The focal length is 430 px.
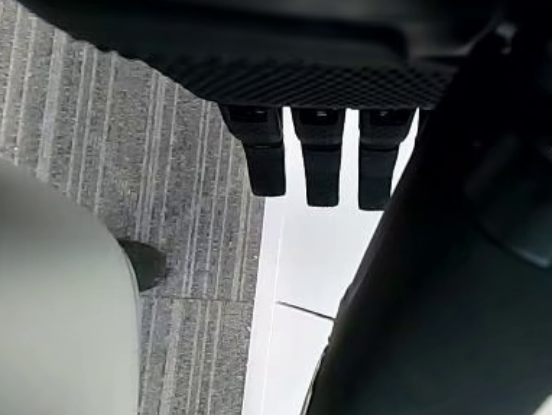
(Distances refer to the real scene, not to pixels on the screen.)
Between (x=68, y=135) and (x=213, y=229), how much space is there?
221 mm

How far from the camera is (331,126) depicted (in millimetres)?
125

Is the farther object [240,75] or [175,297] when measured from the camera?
[175,297]

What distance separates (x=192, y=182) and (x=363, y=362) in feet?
2.04

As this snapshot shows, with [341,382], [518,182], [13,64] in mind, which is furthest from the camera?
[13,64]

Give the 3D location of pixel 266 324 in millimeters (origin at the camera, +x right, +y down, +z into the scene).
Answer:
(-12, 163, 602)

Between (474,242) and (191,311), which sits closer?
(474,242)

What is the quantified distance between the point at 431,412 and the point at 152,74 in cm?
67.3

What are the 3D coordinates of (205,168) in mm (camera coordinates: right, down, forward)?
(-101, -58, 675)

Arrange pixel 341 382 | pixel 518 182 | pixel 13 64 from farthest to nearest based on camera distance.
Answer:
pixel 13 64 > pixel 341 382 > pixel 518 182

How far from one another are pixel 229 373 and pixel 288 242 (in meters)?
0.23

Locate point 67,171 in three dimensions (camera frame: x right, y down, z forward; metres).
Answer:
(-0.269, -0.046, 0.624)

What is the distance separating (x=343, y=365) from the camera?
67 mm

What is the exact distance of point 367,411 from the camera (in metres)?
0.07

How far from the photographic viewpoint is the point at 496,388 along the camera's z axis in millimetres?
56

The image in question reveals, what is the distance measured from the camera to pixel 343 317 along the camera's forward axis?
0.07 m

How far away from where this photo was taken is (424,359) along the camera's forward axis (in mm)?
57

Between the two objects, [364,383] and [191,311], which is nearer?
[364,383]

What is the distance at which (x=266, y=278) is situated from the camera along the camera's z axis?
634 mm

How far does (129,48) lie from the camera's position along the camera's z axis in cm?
6.3

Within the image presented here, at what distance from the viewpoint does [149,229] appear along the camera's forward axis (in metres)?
0.65

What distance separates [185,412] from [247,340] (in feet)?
0.42

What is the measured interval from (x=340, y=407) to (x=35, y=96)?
0.66m
